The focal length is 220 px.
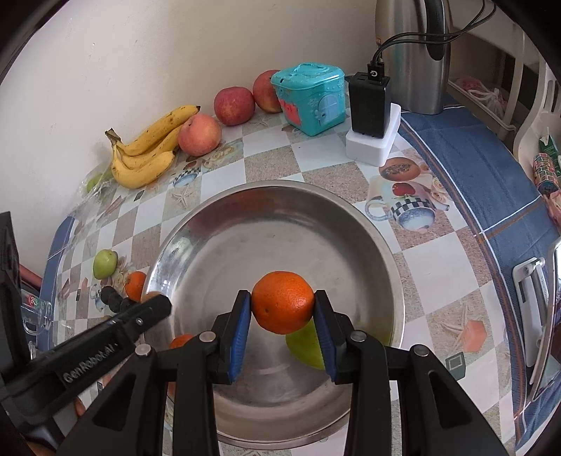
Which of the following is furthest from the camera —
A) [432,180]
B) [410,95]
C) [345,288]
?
[410,95]

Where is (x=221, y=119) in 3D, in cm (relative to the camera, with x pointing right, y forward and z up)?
(-10.0, 32.1, 21.1)

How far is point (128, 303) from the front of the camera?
208 mm

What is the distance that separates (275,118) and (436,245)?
0.305 m

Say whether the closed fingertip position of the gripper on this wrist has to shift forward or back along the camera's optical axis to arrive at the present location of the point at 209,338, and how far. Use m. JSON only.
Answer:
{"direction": "back", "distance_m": 0.055}

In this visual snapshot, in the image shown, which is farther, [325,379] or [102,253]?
[102,253]

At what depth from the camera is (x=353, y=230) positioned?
0.168 meters

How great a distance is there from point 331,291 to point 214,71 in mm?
433

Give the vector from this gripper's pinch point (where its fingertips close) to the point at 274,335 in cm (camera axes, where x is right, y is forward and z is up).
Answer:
(-0.5, 4.2, -4.4)

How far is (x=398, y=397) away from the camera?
11.7cm

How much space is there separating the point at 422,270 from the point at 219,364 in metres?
0.176

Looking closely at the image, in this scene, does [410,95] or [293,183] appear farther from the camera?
[410,95]

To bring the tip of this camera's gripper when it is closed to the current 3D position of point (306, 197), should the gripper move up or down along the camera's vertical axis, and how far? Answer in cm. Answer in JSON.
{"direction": "up", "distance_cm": 7.6}

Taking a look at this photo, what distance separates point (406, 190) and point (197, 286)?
0.245 metres

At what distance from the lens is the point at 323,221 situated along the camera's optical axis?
19.2 cm

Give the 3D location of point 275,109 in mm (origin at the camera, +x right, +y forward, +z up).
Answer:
(-7, 316, 222)

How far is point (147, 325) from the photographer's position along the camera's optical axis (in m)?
0.124

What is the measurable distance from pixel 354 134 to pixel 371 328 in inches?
7.95

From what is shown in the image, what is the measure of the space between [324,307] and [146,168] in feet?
1.217

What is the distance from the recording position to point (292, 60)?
1.024ft

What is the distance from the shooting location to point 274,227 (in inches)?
8.53

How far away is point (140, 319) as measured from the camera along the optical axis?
0.117 metres

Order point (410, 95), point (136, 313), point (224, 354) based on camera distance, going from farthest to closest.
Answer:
point (410, 95), point (136, 313), point (224, 354)

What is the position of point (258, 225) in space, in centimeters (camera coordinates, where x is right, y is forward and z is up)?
(-2.1, 22.2, 1.6)

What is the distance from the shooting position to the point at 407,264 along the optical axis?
166 mm

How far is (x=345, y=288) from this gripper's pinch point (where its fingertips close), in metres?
0.069

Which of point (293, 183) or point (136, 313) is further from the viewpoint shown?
point (293, 183)
